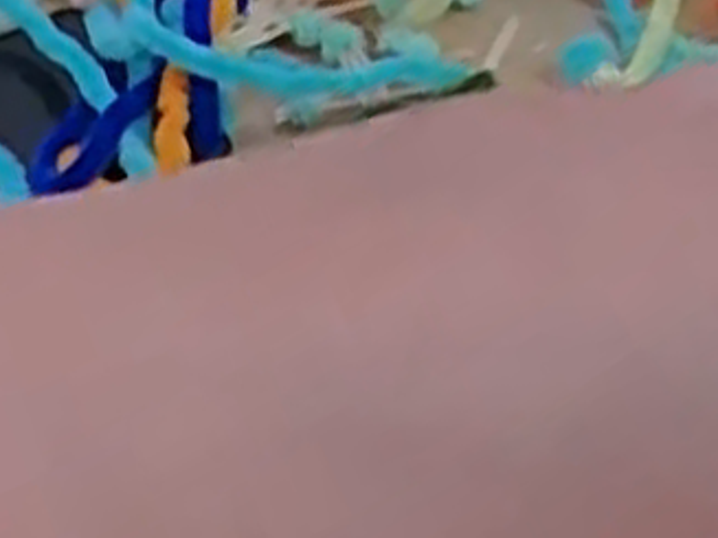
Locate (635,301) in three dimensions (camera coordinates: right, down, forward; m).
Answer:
(0.021, 0.003, 0.128)

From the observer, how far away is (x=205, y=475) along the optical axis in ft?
0.433

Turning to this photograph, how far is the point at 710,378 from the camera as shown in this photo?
12.9 cm

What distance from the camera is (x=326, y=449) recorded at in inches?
5.17

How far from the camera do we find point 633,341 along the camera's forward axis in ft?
0.421

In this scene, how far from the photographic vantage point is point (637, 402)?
129 millimetres

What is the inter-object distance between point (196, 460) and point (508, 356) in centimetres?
2.7

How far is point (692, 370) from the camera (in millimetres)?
129

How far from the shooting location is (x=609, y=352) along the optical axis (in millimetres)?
129

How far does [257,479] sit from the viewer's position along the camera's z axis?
132 mm

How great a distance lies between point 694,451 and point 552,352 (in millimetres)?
14

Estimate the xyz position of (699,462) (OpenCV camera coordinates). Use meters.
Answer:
(0.027, 0.015, 0.131)

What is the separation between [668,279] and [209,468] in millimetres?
39

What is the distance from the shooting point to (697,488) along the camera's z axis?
0.132 meters

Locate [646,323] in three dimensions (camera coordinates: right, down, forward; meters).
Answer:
(0.022, 0.004, 0.128)
